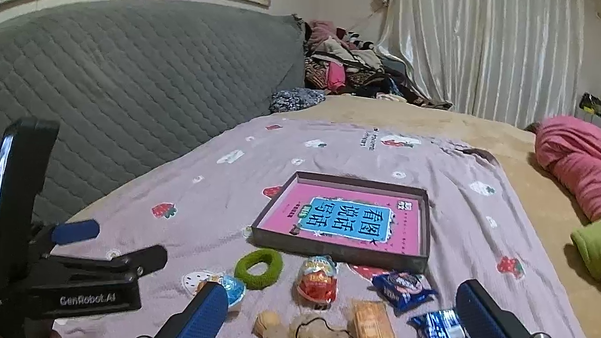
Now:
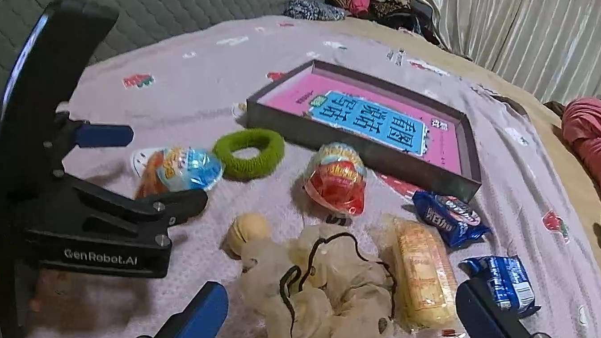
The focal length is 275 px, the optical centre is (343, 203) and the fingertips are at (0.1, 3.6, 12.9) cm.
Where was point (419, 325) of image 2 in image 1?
out of view
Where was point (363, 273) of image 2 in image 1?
out of view
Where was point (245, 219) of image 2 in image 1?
[264, 314]
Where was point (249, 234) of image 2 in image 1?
[267, 323]
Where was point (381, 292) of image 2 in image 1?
out of view
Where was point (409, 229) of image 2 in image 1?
[362, 306]
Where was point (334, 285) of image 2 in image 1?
out of view
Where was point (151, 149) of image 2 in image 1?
[193, 273]
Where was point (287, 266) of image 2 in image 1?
out of view
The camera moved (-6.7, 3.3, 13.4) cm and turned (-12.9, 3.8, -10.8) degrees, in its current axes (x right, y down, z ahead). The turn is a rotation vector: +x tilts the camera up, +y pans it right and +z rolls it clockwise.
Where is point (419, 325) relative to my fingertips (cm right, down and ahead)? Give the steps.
In image 1: out of view, so can't triangulate
Depth by eye ≈ 16.2 cm
Right of the camera ≈ 4.9 cm
Down from the camera ≈ 7.9 cm
From the fingertips = (right, down, depth) - fingertips = (4.9, 7.9, 16.2) - (0.1, 3.6, 12.9) = (4.8, 4.3, 3.3) cm
Between the fingers? no
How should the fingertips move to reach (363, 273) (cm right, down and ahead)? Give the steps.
In image 1: out of view, so can't triangulate
Depth by eye ≈ 16.6 cm
Right of the camera = (x - centre x) · depth / focal length = (363 - 343) · 16.6 / 275 = 1.2 cm
Down from the camera = (y - centre y) · depth / focal length = (273 - 203) · 16.6 / 275 = 4.2 cm
From the fingertips = (right, down, depth) - fingertips = (1.2, 4.2, 16.6) - (0.1, 3.6, 12.9) = (1.1, 0.6, 3.7) cm
Between the fingers? no
